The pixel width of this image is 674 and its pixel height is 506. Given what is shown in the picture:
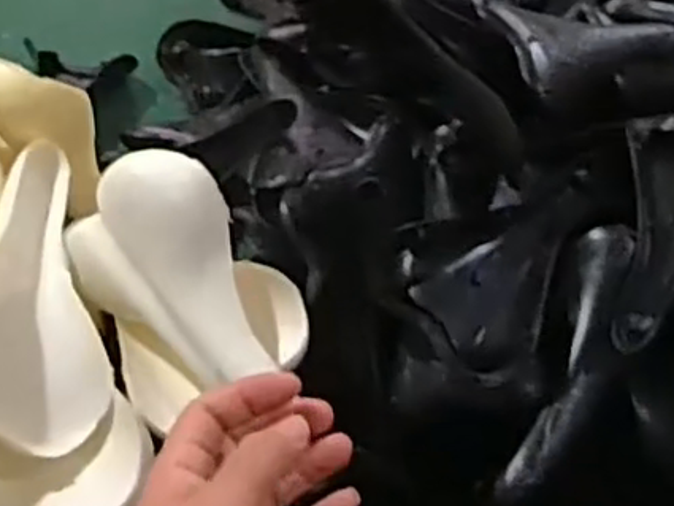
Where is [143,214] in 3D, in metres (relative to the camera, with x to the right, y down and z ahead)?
(-0.153, -0.030, 0.776)

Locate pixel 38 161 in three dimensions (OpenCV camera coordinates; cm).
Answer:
(-25.6, -7.8, 83.1)

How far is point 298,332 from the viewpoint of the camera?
832 millimetres

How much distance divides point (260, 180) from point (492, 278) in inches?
9.32

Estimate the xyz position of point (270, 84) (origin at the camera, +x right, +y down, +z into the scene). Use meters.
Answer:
(-0.072, -0.180, 1.054)

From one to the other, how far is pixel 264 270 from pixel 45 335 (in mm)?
188

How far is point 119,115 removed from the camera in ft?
3.93

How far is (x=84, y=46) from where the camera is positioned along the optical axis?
1242mm

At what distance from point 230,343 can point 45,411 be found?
0.16 meters

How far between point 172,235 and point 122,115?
470 millimetres

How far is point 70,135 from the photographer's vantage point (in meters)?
0.87

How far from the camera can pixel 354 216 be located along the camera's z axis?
34.02 inches

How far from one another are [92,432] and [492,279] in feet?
1.16

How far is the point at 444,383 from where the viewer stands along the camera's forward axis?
2.853ft

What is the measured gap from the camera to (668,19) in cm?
101.6

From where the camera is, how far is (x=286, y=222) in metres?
0.90

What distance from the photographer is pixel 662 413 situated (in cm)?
82.8

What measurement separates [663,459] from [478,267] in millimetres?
205
